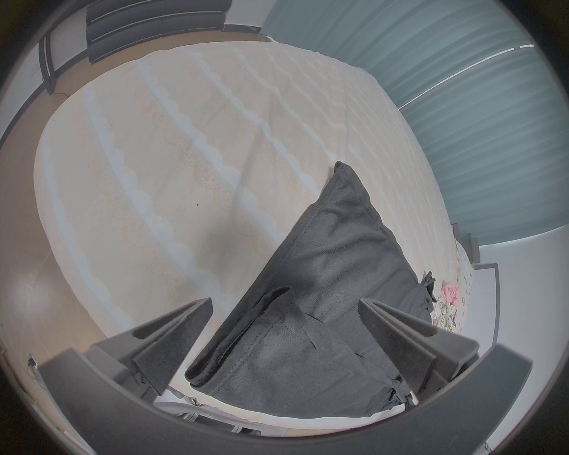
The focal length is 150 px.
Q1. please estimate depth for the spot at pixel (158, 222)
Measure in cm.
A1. 10.3

